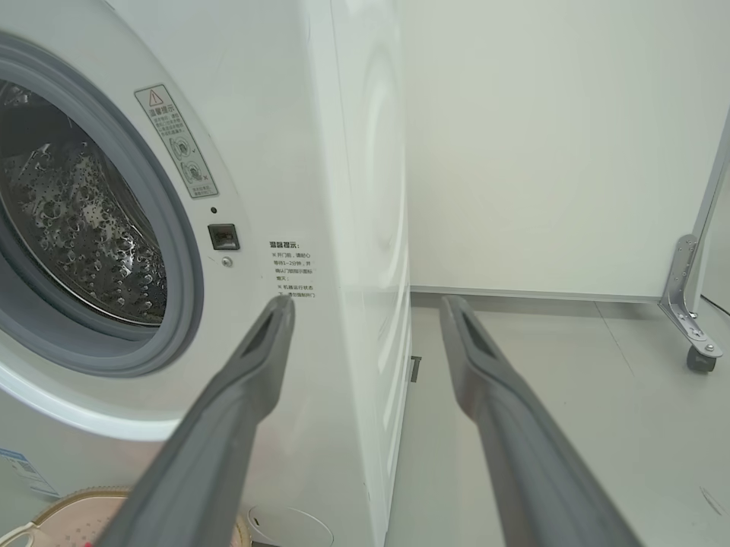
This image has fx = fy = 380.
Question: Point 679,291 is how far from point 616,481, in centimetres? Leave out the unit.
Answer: 52.1

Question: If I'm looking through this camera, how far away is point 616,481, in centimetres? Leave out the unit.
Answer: 57.1

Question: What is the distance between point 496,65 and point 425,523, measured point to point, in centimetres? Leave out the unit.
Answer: 80.0

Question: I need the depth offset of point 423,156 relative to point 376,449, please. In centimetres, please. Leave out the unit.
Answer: 41.9

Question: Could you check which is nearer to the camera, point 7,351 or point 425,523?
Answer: point 7,351

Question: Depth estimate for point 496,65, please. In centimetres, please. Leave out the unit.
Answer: 72.1

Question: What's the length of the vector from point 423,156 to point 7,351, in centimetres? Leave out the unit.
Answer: 77.5

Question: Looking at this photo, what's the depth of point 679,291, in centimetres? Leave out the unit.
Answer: 85.9

